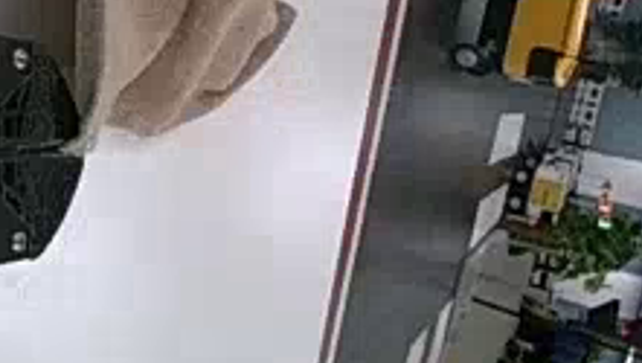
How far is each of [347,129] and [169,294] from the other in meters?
0.261

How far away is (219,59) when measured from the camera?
329mm

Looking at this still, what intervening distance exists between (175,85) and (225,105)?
0.326 feet

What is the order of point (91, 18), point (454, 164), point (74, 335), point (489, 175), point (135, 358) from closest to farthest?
point (91, 18), point (74, 335), point (135, 358), point (454, 164), point (489, 175)

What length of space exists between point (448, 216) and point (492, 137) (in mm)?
1471

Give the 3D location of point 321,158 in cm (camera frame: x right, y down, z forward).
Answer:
(-0.1, -2.1, 56.0)

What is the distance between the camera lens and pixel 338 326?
3484 mm

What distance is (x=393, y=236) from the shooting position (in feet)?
13.292

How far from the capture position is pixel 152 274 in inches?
14.90

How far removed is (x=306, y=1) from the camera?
46.3 cm

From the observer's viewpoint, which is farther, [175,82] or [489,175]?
[489,175]

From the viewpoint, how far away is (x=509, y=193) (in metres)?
8.845

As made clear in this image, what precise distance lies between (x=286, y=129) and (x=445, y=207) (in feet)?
16.039

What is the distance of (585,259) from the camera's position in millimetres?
8782

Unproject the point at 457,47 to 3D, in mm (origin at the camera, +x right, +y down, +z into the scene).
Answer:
(882, -872, 4097)

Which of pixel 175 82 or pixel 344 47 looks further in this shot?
pixel 344 47

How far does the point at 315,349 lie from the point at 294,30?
0.368 metres

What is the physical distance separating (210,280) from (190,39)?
0.201 meters

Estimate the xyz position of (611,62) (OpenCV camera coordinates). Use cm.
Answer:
(614.9, -254.1, 1348.2)

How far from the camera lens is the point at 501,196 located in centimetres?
815.8

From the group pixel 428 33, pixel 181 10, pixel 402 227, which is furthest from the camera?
pixel 402 227

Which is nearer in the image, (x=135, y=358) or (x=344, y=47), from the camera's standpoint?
(x=135, y=358)

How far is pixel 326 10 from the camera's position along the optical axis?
496mm
